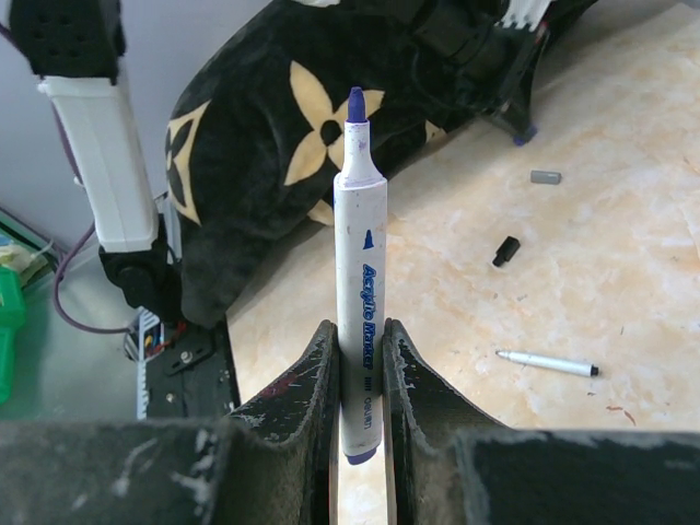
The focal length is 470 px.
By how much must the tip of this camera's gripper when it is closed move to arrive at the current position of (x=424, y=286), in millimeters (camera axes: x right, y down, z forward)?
(75, 4, 352)

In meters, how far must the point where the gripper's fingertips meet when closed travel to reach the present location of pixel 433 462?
0.104

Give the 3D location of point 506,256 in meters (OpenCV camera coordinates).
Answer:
(0.158, -0.006, 0.466)

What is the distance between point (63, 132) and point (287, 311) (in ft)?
0.936

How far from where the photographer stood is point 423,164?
24.07 inches

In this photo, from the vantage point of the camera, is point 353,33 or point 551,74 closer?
point 353,33

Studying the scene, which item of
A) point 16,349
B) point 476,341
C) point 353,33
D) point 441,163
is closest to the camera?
point 476,341

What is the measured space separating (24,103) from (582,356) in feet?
2.635

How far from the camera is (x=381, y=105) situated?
52.3 centimetres

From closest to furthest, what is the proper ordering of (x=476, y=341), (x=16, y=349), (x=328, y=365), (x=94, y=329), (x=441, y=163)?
(x=328, y=365) < (x=476, y=341) < (x=441, y=163) < (x=94, y=329) < (x=16, y=349)

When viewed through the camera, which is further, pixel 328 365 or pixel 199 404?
pixel 199 404

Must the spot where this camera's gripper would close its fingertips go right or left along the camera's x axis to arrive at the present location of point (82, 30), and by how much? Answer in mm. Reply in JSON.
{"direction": "left", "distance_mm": 204}

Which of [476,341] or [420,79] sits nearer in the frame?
[476,341]

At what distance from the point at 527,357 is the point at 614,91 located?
0.351 m

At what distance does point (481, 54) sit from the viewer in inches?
17.65

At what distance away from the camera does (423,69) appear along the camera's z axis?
0.517m

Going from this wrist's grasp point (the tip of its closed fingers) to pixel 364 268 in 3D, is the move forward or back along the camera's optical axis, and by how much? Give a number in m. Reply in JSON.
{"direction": "back", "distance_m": 0.035}

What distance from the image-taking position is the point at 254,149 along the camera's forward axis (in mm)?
535

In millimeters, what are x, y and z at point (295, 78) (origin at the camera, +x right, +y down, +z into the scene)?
(-57, -198, 514)

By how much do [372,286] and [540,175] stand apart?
17.74 inches

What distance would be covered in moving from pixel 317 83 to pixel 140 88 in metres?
0.373

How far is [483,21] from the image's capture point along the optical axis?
0.435 metres

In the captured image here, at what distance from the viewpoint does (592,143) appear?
0.507m

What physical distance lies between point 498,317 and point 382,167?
0.253m

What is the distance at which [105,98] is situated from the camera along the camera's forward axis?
16.24 inches

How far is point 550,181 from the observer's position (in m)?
0.500

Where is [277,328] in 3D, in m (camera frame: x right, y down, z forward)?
(-0.084, 0.078, 0.562)
